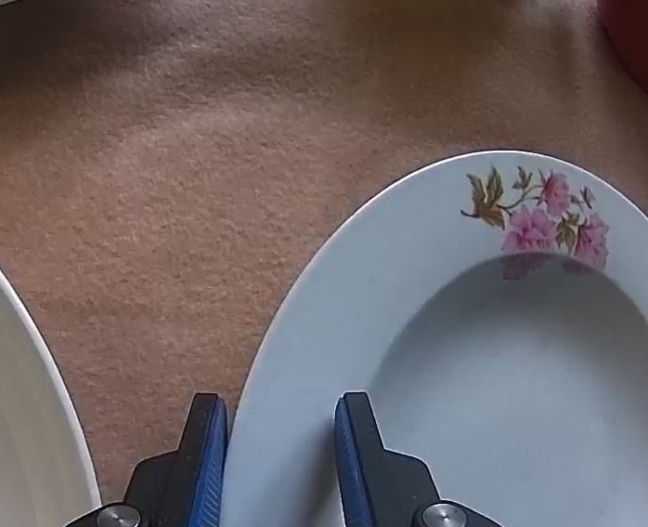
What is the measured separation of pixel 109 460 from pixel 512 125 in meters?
0.18

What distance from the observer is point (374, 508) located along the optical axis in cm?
8.2

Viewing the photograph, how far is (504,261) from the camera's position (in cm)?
16.0

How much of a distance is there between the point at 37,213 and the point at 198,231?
0.143 ft

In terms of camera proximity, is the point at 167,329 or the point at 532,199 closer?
the point at 167,329

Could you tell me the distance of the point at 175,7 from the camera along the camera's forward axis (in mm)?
161

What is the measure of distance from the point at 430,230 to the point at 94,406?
0.10m

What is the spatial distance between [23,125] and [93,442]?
8.7 cm

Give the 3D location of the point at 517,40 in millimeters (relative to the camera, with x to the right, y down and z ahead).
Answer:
(84, -94, 221)

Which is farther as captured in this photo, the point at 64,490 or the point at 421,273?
the point at 421,273

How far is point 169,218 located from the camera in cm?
14.8

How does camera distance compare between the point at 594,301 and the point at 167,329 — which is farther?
the point at 594,301

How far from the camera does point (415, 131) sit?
187 mm

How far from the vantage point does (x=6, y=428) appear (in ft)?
0.34

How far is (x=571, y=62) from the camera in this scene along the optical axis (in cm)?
23.3

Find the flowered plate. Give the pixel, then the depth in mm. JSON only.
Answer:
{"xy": [478, 388], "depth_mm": 163}

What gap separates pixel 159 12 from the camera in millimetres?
159

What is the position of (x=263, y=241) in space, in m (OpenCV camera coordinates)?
(-0.017, -0.006, 0.157)

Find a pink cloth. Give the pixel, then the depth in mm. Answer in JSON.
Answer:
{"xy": [199, 129], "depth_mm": 158}
